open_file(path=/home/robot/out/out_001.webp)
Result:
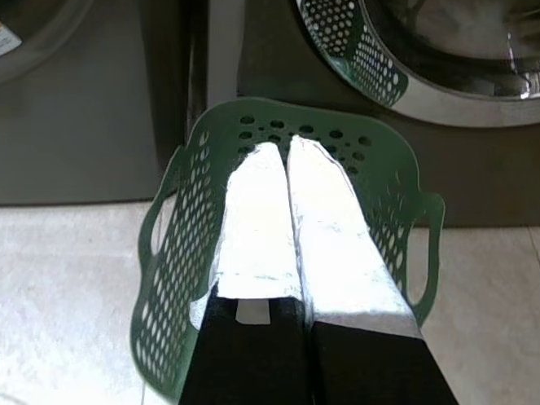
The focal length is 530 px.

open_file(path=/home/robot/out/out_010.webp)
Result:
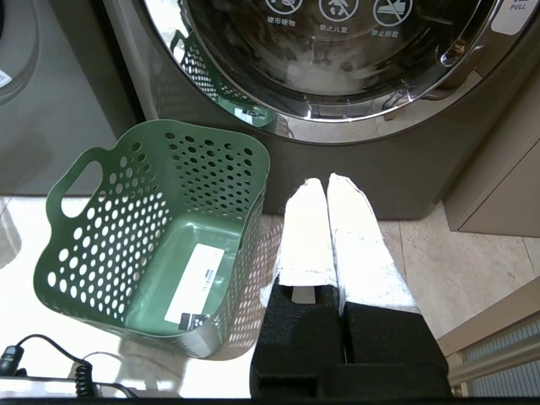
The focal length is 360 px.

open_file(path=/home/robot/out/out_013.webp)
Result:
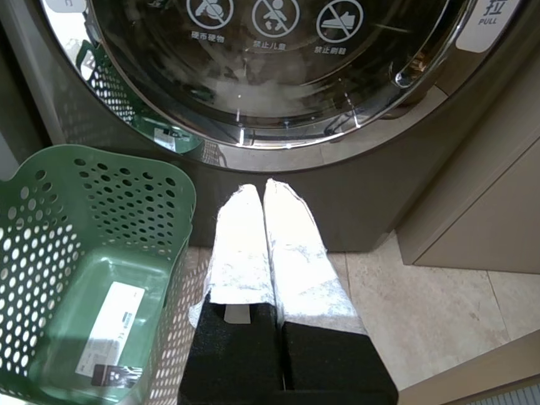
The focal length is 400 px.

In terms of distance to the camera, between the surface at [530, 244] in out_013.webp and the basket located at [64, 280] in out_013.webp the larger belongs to the surface at [530, 244] in out_013.webp.
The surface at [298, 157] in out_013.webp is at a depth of 61.3 cm.
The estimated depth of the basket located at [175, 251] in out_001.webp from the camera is 63.8 cm.
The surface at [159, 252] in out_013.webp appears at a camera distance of 80.0 cm.
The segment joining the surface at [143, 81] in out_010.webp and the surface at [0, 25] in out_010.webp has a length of 22.6 cm.
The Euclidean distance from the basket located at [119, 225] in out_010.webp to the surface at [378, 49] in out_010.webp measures 54.3 cm.
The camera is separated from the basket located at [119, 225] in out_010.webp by 70.1 cm.
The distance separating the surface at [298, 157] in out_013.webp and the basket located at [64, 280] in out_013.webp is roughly 50.0 cm.
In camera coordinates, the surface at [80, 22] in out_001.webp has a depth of 55.7 cm.
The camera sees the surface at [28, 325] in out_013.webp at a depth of 64.6 cm.
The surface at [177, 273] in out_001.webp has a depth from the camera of 66.2 cm.
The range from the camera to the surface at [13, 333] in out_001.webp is 75.2 cm.
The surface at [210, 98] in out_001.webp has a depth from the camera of 67.9 cm.
